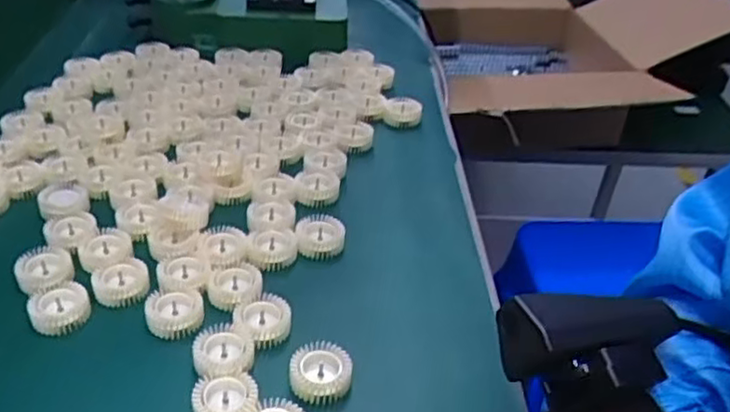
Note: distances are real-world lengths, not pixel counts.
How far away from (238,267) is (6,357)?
13.4cm

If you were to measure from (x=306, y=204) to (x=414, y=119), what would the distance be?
0.152 meters

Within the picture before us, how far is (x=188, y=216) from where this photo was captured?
1.353 ft

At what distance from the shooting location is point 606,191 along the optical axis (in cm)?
158.9

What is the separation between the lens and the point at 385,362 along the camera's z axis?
0.359 m

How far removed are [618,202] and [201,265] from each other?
4.498 feet

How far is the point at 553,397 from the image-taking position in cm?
27.8

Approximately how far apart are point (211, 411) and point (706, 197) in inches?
10.98

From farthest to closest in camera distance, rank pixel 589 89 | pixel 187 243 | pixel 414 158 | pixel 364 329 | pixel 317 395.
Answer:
pixel 589 89 → pixel 414 158 → pixel 187 243 → pixel 364 329 → pixel 317 395

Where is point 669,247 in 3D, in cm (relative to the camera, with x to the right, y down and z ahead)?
(15.0, 2.1, 34.5)

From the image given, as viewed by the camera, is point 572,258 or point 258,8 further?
point 572,258

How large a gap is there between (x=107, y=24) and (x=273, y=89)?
0.756 ft

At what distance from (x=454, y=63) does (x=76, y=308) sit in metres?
0.954

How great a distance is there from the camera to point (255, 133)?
0.523 metres

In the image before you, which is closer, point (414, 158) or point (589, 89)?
point (414, 158)

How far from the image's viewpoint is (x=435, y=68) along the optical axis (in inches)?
26.51

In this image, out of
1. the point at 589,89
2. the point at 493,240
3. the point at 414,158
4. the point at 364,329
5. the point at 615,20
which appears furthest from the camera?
the point at 493,240

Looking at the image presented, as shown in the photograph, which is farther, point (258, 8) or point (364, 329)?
point (258, 8)

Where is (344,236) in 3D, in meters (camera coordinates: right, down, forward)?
(-0.013, 0.020, 0.437)

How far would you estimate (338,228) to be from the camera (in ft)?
1.436

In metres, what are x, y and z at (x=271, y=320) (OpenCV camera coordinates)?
(-0.052, 0.064, 0.372)

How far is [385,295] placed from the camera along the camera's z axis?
0.398 meters

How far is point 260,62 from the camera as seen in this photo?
0.615 m
